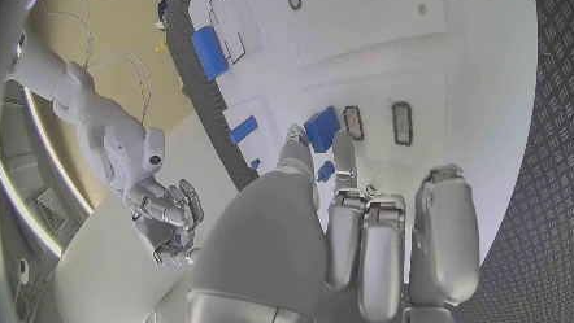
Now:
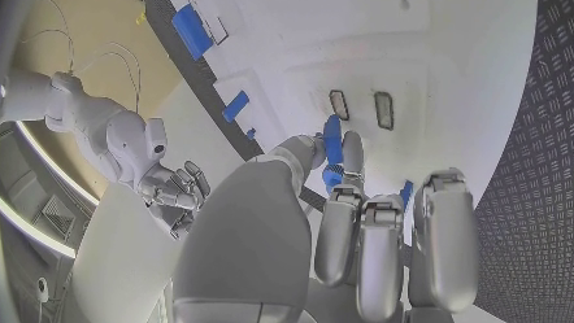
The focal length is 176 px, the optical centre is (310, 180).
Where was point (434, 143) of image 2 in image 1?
[452, 157]
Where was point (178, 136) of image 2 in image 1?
[181, 167]
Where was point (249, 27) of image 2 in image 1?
[267, 47]
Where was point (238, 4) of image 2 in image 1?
[258, 23]
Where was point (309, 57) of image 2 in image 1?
[325, 74]
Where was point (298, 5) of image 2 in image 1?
[318, 19]
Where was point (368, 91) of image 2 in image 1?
[385, 103]
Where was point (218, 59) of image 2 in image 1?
[231, 84]
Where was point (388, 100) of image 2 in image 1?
[407, 111]
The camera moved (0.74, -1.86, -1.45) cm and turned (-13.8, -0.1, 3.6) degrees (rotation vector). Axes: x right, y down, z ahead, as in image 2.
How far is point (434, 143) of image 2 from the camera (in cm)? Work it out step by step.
Match in image 1: (452, 157)
Lens distortion: too large to triangulate
Depth ≈ 9.9 cm
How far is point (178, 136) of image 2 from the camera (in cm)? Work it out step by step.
Match in image 1: (181, 167)
Lens distortion: too large to triangulate
Depth ≈ 118.5 cm
